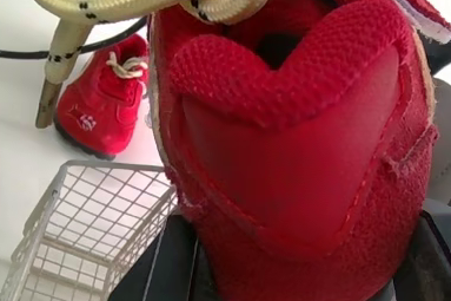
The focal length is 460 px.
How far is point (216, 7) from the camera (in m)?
0.066
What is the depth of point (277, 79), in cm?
6.2
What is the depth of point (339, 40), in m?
0.064
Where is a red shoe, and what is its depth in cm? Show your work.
Pixel: (98, 108)
Endpoints: (75, 82), (139, 104)
Apparent span = √((139 - 75)² + (104 - 82)²) = 68 px
Actual span ≈ 6.3 cm
Depth = focal length × actual span / apparent span = 460 × 6.3 / 68 = 42.6 cm
